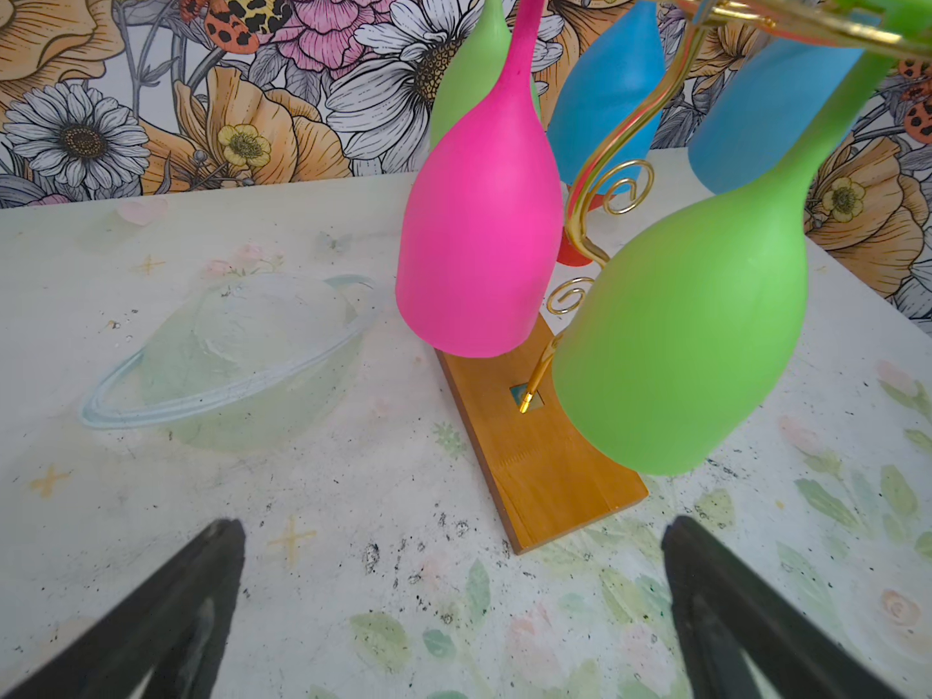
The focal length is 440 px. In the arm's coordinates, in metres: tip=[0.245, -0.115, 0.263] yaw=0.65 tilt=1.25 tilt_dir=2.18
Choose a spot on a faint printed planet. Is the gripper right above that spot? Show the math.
Faint printed planet: at (248, 364)
Where the gripper would land: (400, 686)
Offset right in the picture ≈ -0.157 m
Offset up in the picture ≈ 0.216 m
Picture right, in the arm's axes = (cos(yaw), sin(yaw)) = (cos(0.65), sin(0.65)) = (0.796, 0.605)
Picture up, in the arm's axes = (-sin(yaw), cos(yaw)) = (-0.605, 0.796)
Move = offset right · picture right + offset up · picture up = -0.157 · (0.796, 0.605) + 0.216 · (-0.605, 0.796) = (-0.256, 0.077) m
Goal = tip + move = (0.245, -0.115) + (-0.256, 0.077) = (-0.011, -0.038) m
Distance to move = √((-0.256)² + 0.077²) = 0.267 m
Lined up (within 0.02 m)? 0.267 ≥ 0.02, so no
